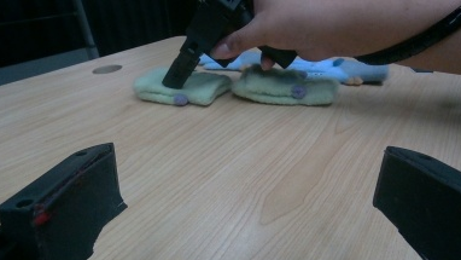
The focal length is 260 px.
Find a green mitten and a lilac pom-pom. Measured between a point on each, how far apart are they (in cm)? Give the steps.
Green mitten: pixel (278, 87), depth ≈ 29.1 cm
Lilac pom-pom: pixel (180, 99), depth ≈ 30.3 cm
Offset across the image ≈ 11.1 cm
Depth offset = 30.3 - 29.1 = 1.2 cm
Total distance = √(offset across the image² + depth offset²) = √(11.1² + 1.2²) = 11.2 cm
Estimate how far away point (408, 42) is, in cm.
22.1
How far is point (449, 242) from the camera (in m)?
0.065
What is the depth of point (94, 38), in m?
1.219
